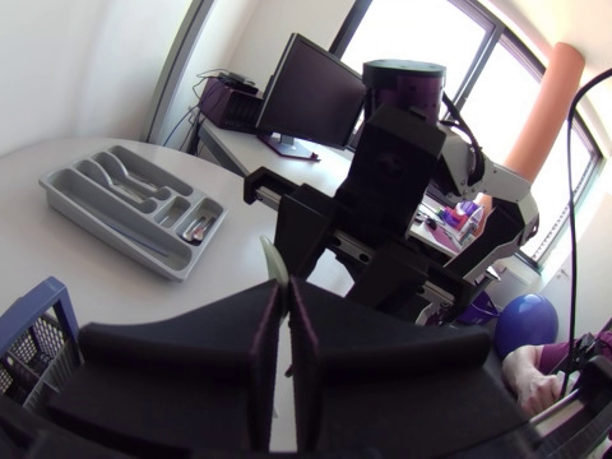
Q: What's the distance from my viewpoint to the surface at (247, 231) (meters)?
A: It's roughly 0.708 meters from the lens.
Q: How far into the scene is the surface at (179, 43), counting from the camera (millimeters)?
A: I'd estimate 678 millimeters.
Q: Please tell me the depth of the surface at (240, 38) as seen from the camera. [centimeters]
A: About 175.2 centimeters from the camera.
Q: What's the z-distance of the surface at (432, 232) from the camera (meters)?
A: Estimated at 1.588 meters.
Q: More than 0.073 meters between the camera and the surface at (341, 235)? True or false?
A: true
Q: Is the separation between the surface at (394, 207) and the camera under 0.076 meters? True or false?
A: false
